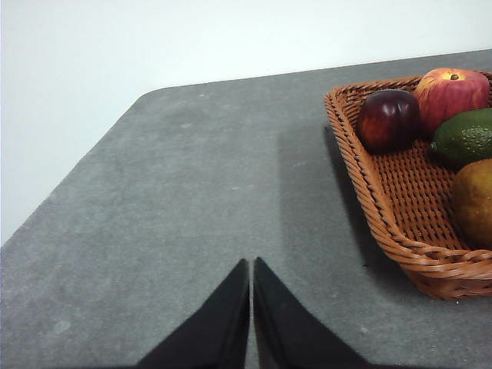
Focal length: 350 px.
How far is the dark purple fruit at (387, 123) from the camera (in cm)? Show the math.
True size ≈ 6.3 cm
Edges: (383, 90), (392, 152)
Size in pixels = √((392 − 383)² + (152 − 90)²) = 63 px
Depth = focal length × true size ÷ size in pixels = 350 × 6.3 ÷ 63 = 35.0 cm
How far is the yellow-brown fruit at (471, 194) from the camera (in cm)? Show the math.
True size ≈ 5.7 cm
Edges: (471, 163), (471, 243)
Size in pixels = 243 − 163 = 80 px
Depth = focal length × true size ÷ size in pixels = 350 × 5.7 ÷ 80 = 24.9 cm
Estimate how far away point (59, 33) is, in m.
0.671
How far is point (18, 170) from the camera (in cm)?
81.8
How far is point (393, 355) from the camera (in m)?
0.206
